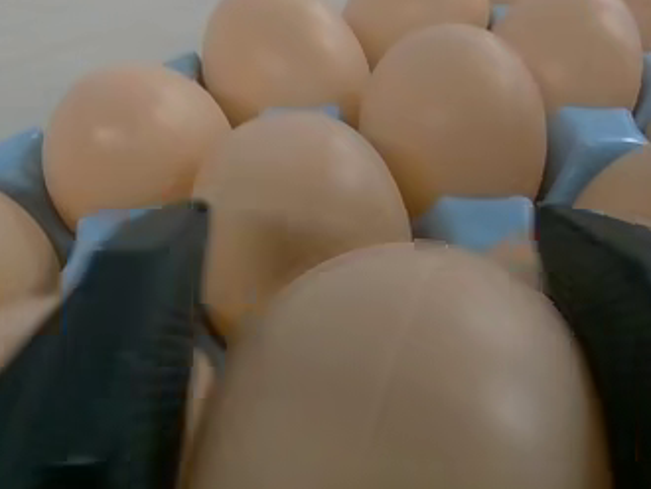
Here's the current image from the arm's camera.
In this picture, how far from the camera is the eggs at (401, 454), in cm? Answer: 6.9 cm.
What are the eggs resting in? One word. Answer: Tray
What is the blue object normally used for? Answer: It is normally used to hold eggs and keep them from breaking.
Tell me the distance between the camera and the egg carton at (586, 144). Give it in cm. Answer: 16.4 cm.
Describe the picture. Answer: Brown eggs sit in a blue tray, with one egg close to the camera between two black gripper fingers.
